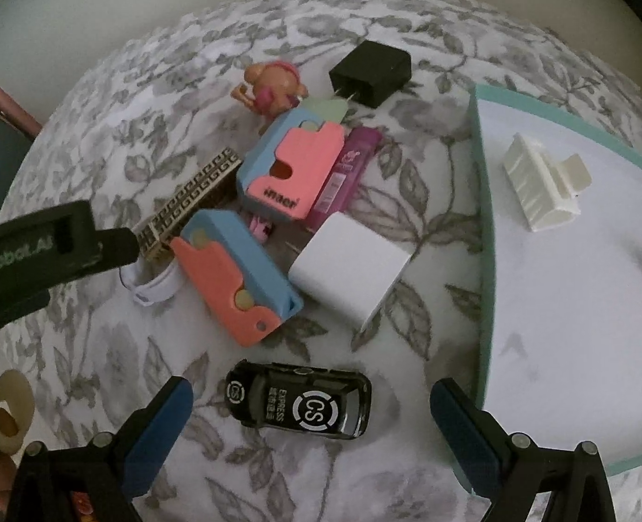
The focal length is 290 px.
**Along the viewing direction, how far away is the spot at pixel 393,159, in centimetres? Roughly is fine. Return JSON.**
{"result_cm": 16}

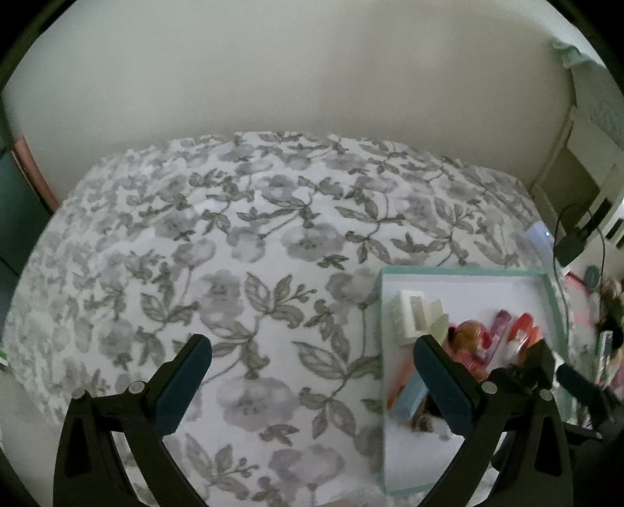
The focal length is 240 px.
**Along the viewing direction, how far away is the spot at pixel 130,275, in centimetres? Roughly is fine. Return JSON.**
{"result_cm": 27}

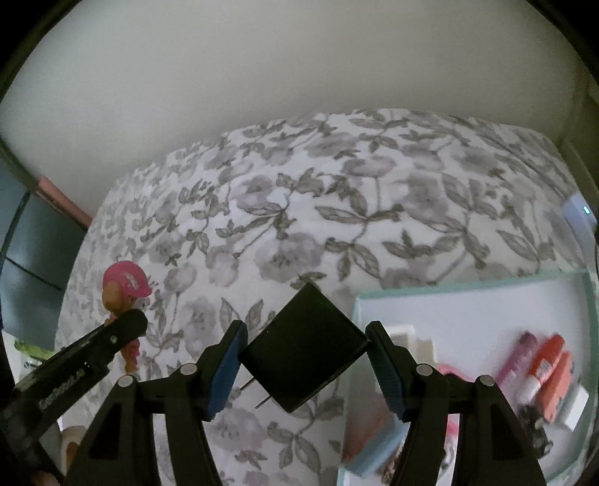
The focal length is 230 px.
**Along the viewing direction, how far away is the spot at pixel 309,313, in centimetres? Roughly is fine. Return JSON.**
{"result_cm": 10}

